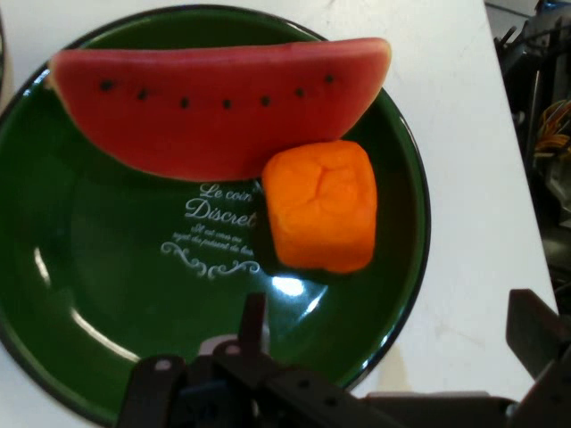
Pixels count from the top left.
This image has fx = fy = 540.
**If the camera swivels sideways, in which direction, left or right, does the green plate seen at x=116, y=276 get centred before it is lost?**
left

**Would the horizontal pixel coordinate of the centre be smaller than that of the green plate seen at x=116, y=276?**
no

